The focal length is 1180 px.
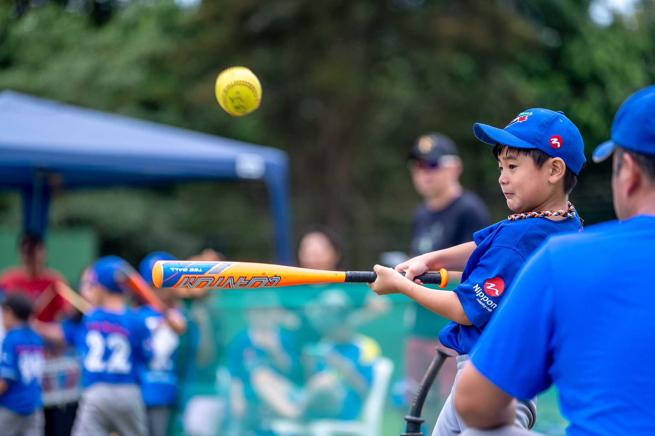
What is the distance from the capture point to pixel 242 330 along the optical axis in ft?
33.1

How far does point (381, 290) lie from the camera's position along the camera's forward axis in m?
4.30

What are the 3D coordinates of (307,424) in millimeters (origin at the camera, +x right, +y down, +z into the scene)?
(-163, 1655, 9523)

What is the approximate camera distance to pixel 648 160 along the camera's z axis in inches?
109

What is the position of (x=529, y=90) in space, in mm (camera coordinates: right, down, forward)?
(5223, -3292, 30641)

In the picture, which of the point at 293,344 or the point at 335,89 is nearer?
the point at 293,344

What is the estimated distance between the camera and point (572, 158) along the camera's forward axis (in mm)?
4016

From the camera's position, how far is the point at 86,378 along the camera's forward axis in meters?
9.83

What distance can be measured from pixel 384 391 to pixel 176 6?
2763 centimetres

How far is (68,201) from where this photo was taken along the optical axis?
34.1 metres

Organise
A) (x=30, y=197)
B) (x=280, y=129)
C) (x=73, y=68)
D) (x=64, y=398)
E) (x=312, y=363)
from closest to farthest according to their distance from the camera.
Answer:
(x=312, y=363)
(x=64, y=398)
(x=30, y=197)
(x=73, y=68)
(x=280, y=129)

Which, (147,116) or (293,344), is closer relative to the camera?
(293,344)

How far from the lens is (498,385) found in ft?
9.37

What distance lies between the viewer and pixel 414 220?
10.1 m

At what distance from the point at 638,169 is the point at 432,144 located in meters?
6.72

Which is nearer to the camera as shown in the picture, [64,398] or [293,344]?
[293,344]

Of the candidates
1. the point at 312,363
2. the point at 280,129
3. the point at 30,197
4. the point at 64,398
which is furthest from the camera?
the point at 280,129

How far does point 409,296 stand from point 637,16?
26.5 meters

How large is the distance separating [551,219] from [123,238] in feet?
114

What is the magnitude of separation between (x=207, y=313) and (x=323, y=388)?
152 cm

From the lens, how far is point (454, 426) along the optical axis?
4148 mm

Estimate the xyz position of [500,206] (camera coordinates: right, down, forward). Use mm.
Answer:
(4710, -323, 32344)

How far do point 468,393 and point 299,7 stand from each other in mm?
26342
